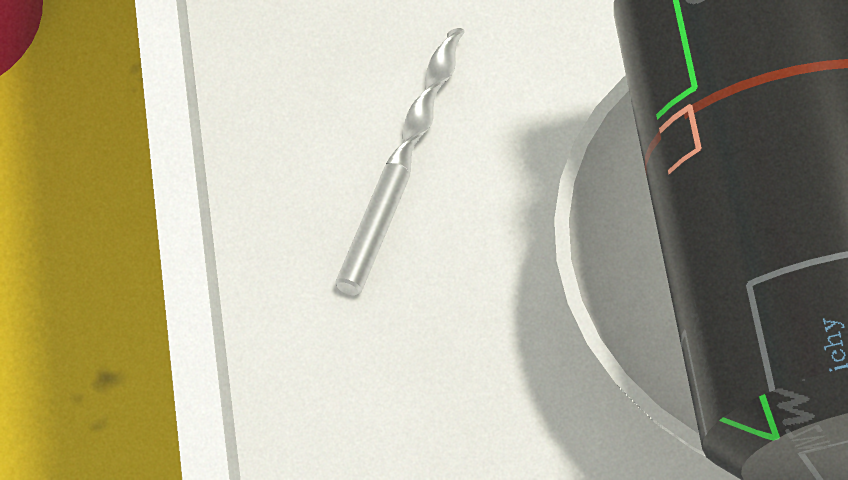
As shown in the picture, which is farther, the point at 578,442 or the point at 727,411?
the point at 578,442

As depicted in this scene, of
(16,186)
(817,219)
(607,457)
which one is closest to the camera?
(817,219)

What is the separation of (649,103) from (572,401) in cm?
8.1

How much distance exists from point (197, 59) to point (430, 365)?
9.7 cm

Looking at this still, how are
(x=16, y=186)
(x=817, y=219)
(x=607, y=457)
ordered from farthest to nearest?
(x=16, y=186)
(x=607, y=457)
(x=817, y=219)

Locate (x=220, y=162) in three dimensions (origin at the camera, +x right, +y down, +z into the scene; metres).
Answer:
(-0.046, -0.018, 0.507)

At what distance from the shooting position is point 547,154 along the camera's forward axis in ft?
1.668

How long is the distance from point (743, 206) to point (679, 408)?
0.243 ft

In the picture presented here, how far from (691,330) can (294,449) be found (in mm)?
103

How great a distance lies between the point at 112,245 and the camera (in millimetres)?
499

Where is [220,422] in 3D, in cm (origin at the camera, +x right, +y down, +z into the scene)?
(-3.1, 2.8, 34.3)

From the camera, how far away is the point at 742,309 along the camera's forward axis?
1.291 feet

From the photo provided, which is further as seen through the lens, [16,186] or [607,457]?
[16,186]

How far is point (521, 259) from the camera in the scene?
0.494 metres

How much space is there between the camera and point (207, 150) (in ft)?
1.668

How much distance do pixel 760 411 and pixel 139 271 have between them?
0.164 m

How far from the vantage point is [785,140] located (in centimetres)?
39.8

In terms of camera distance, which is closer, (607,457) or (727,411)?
(727,411)

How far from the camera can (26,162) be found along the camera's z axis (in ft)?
1.673

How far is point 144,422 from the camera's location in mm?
476

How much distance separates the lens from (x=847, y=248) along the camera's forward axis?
1.272 feet

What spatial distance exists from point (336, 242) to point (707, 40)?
11.7cm

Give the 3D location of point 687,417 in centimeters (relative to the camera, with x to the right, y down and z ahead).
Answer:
(5.4, 3.6, 45.7)
